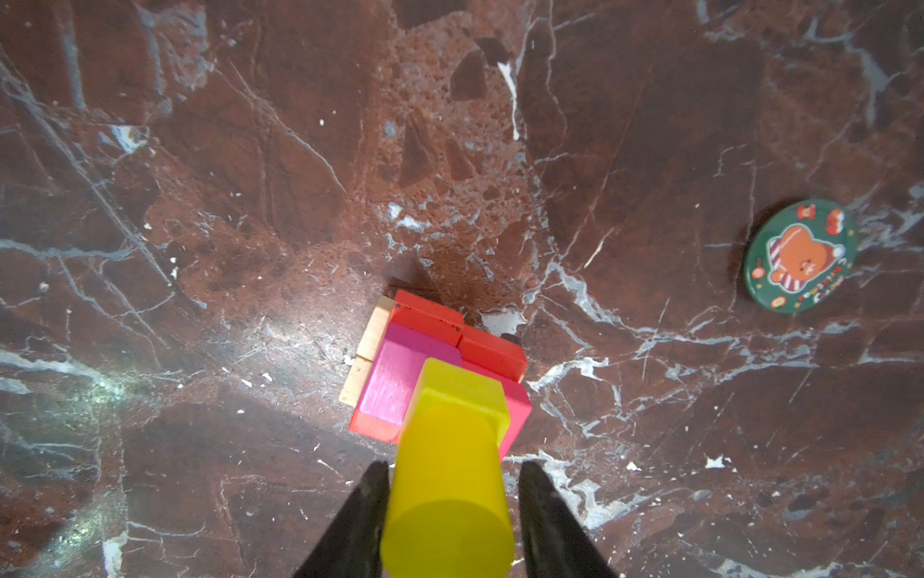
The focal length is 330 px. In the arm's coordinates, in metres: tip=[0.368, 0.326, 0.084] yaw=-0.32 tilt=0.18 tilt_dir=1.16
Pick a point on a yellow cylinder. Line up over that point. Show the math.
Yellow cylinder: pixel (447, 534)
Spot straight below the gripper: (446, 478)
Gap right in the picture ≈ 0.001 m
Gap up in the picture ≈ 0.008 m (measured parallel to the ground, though from here the point appears below the landing spot)
Picture right, in the arm's axes = (cos(yaw), sin(yaw)) = (cos(-0.32), sin(-0.32)) = (0.949, -0.315)
Picture up, in the arm's axes = (-sin(yaw), cos(yaw)) = (0.315, 0.949)
Move = gap right × picture right + gap up × picture up = 0.001 × (0.949, -0.315) + 0.008 × (0.315, 0.949) = (0.003, 0.007) m
Goal = tip + move = (0.368, 0.326) + (0.003, 0.007) = (0.371, 0.333) m
Distance to move = √(0.003² + 0.007²) = 0.008 m
Already lined up (within 0.02 m)? 0.008 < 0.02, so yes
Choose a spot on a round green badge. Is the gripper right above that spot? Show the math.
Round green badge: pixel (803, 247)
Spot straight below the gripper: (446, 478)
Gap right in the picture ≈ 0.162 m
Gap up in the picture ≈ 0.051 m
Picture right, in the arm's axes = (cos(yaw), sin(yaw)) = (cos(-0.32), sin(-0.32)) = (0.949, -0.315)
Picture up, in the arm's axes = (-sin(yaw), cos(yaw)) = (0.315, 0.949)
Move = gap right × picture right + gap up × picture up = 0.162 × (0.949, -0.315) + 0.051 × (0.315, 0.949) = (0.170, -0.003) m
Goal = tip + move = (0.368, 0.326) + (0.170, -0.003) = (0.538, 0.323) m
Distance to move = √(0.170² + (-0.003)²) = 0.170 m
Lined up (within 0.02 m)? 0.170 ≥ 0.02, so no
